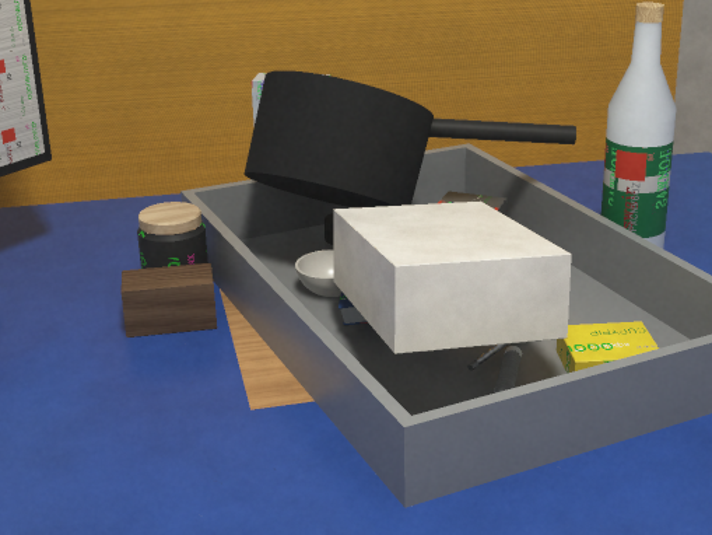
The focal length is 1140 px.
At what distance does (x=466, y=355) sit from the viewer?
1.134 metres

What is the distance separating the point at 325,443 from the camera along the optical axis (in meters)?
1.000

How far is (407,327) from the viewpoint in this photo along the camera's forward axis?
95.8cm

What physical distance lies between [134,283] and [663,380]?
544 mm

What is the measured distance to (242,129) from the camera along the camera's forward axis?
1734 mm

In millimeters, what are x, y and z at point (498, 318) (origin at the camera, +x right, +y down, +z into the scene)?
(123, 44, 977)

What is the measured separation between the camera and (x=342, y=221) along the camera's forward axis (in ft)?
3.669

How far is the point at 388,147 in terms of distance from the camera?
1231 millimetres

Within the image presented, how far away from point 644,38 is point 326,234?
0.445m

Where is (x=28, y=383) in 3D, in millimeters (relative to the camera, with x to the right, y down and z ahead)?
(-316, 111, 1114)

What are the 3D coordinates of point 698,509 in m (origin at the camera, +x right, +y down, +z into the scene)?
(0.273, 0.192, 0.896)

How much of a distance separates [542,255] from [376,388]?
0.184m

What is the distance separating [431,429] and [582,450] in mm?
160

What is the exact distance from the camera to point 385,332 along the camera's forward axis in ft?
3.236

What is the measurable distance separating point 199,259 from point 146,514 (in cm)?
40.7

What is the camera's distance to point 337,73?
5.661 feet

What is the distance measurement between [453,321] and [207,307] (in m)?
0.330

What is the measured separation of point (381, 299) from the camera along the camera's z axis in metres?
0.993
